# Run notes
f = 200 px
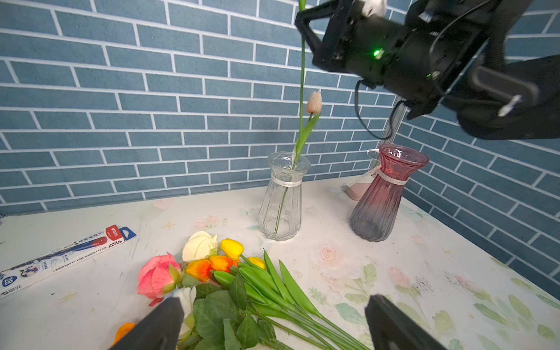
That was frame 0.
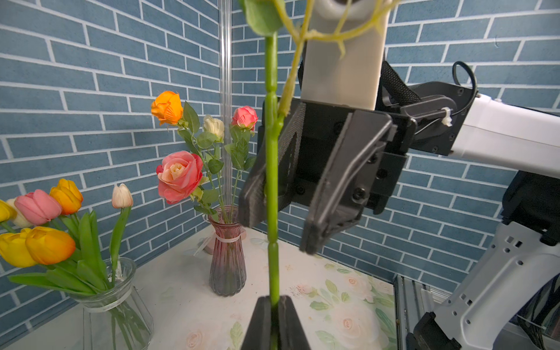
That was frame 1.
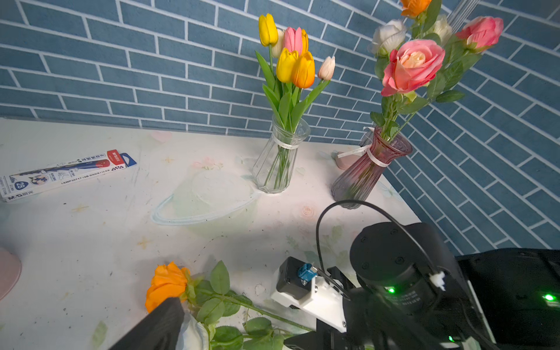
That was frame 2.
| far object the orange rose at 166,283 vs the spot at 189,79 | the spot at 189,79 |
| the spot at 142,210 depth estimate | 39 cm |
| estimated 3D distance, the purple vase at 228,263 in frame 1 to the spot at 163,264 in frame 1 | 26 cm |
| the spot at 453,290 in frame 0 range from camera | 42 cm |
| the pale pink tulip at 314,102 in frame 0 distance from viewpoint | 39 cm |
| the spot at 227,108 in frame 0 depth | 52 cm |
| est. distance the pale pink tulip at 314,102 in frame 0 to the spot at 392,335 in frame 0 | 39 cm |
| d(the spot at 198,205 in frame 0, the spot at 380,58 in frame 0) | 50 cm |
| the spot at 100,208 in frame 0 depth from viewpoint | 48 cm |
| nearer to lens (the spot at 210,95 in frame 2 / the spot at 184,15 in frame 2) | the spot at 184,15 in frame 2 |
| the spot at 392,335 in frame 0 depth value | 7 cm |
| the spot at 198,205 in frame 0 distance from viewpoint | 55 cm |
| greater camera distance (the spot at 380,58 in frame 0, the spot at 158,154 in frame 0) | the spot at 158,154 in frame 0 |
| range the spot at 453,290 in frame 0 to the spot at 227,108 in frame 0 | 67 cm |
